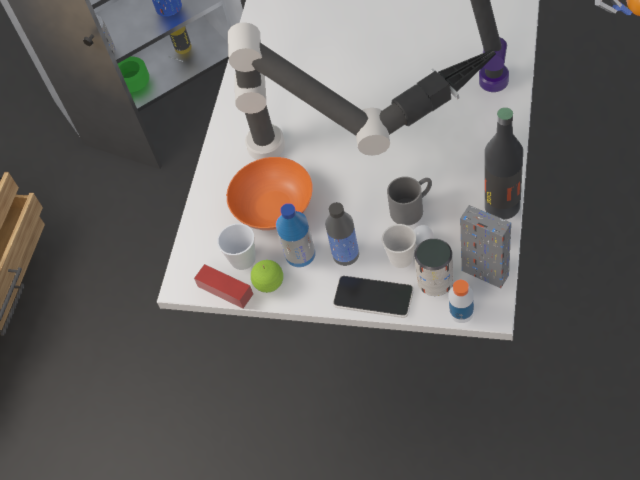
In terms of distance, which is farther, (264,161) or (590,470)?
(590,470)

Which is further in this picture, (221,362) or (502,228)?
(221,362)

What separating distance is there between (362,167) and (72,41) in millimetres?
973

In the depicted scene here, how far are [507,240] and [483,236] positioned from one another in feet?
0.155

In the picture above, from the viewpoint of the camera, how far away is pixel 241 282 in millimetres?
2050

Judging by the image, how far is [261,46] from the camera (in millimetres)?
2002

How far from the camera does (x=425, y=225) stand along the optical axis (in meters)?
2.067

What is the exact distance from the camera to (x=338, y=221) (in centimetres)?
196.7

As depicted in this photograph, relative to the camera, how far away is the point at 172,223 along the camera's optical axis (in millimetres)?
2962

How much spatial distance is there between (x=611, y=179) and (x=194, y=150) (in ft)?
4.140

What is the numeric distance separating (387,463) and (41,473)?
901 millimetres

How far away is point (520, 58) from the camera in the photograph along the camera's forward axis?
2330 mm

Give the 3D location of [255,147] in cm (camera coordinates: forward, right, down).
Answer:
(224.5, -14.6, -21.0)

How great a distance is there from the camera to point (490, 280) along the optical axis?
2.000 metres

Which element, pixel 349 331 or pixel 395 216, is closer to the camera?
pixel 395 216

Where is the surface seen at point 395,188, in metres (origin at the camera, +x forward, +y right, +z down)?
(2.110, 0.161, -0.110)

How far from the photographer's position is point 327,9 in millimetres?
2506
